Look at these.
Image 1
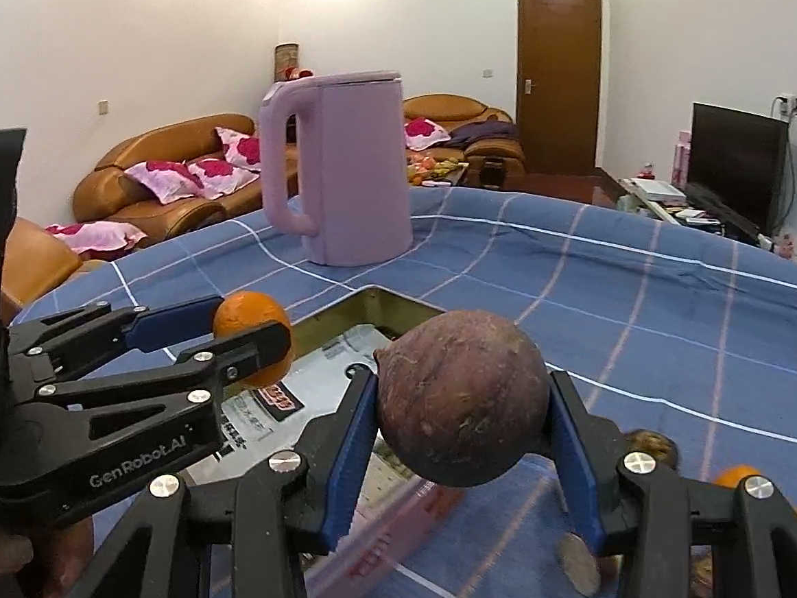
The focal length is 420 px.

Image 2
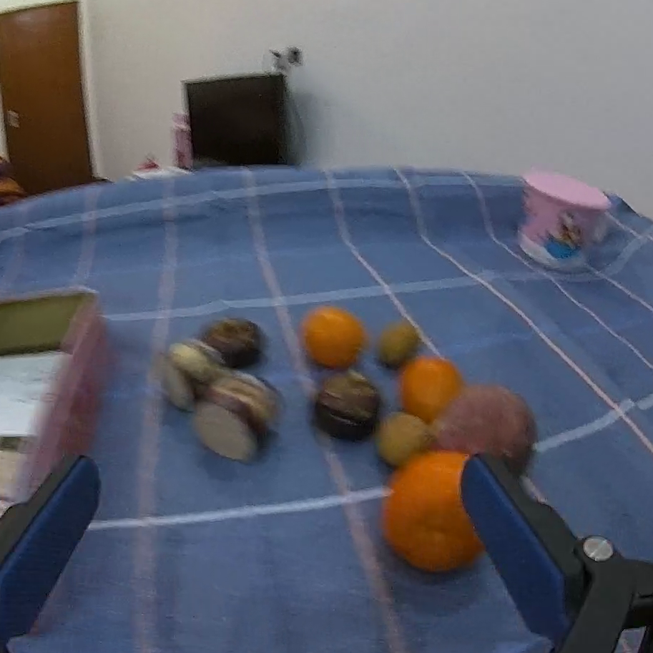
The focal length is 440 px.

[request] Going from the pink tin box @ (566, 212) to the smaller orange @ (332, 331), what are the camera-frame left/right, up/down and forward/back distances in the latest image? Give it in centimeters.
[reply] 25.6 cm left, 11.9 cm down and 10.5 cm back
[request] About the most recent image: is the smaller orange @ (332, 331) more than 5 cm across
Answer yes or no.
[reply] no
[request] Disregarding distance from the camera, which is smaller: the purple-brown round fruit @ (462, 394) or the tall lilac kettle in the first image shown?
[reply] the purple-brown round fruit
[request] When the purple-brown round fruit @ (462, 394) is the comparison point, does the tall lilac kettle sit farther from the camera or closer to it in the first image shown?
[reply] farther
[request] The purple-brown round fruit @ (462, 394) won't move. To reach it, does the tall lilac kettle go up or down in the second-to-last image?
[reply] down
